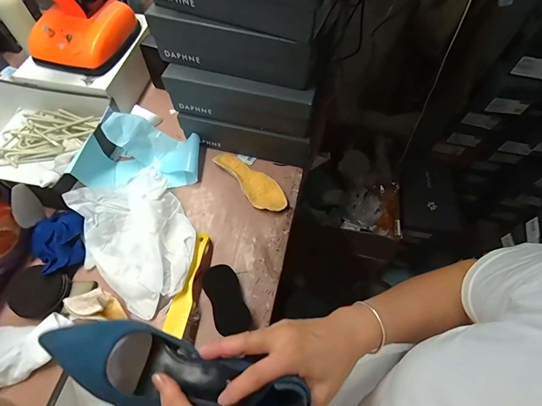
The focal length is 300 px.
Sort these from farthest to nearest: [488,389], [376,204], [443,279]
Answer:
[376,204] → [443,279] → [488,389]

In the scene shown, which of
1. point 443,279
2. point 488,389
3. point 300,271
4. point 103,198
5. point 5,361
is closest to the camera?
point 488,389

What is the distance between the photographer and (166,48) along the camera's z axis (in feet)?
1.89

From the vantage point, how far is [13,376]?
1.594 feet

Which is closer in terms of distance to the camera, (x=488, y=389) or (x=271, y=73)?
(x=488, y=389)

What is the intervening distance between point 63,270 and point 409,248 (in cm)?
108.5

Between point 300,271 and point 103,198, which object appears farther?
point 300,271

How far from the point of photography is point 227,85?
58.4 cm

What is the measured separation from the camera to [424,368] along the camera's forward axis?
0.27 meters

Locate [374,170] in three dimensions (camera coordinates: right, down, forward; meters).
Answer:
(0.386, -0.123, 1.128)

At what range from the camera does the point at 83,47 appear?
2.170ft

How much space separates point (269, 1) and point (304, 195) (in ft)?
2.18

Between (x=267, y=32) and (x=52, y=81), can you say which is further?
(x=52, y=81)

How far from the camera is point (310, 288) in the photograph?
1262 millimetres

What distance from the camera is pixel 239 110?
2.037ft

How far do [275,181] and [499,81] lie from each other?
2.307 ft

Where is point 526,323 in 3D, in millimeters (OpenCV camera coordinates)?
(188, 89, 222)

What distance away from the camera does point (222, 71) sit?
58.3cm

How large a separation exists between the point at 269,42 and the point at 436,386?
1.681 ft

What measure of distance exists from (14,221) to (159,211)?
0.25m

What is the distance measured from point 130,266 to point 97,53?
0.48 metres

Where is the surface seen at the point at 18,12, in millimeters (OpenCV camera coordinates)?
(-639, -482, 764)

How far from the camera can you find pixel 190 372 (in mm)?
328
